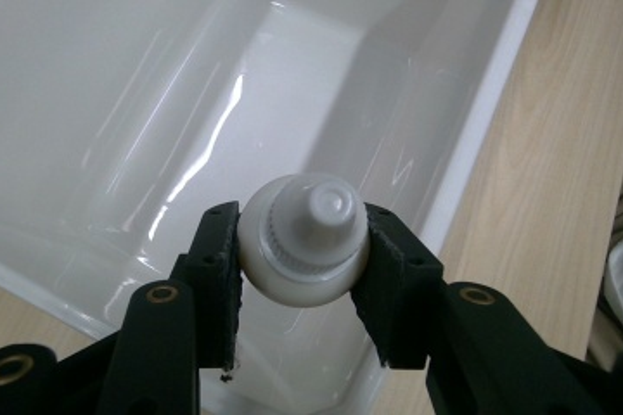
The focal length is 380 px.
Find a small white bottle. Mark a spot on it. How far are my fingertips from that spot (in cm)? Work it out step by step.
Where the fingertips would meet: pixel (295, 232), depth ≈ 11.4 cm
Small white bottle: pixel (301, 225), depth ≈ 7.8 cm
Ahead = object depth − fingertip depth = 7.8 − 11.4 = -3.6 cm
Right of the fingertips ≈ -0.2 cm
Down from the fingertips ≈ -0.4 cm
Total distance = √(ahead² + right² + down²) = √((-3.6)² + (-0.2)² + (-0.4)²) = 3.6 cm
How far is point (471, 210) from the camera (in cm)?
24.3
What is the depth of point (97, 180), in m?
0.244
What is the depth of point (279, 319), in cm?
23.1
